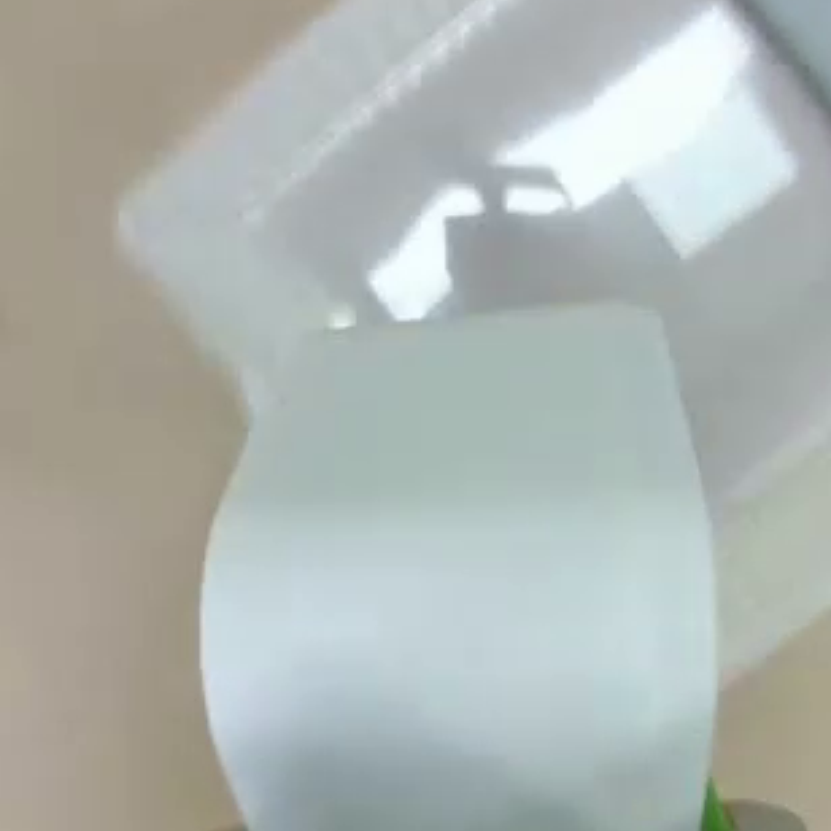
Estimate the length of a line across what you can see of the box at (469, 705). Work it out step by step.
Actual size ≈ 4.5 cm
Endpoints: (212, 730), (717, 682)
Apparent size = √((717 - 212)² + (730 - 682)²) = 507 px
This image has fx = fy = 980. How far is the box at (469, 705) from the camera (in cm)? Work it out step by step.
Depth = focal length · actual size / apparent size = 980 · 4.5 / 507 = 8.7 cm
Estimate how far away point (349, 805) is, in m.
0.089
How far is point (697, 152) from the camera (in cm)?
31.0
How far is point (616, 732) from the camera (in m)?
0.080
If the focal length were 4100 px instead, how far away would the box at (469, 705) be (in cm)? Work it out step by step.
Depth = focal length · actual size / apparent size = 4100 · 4.5 / 507 = 36.4 cm
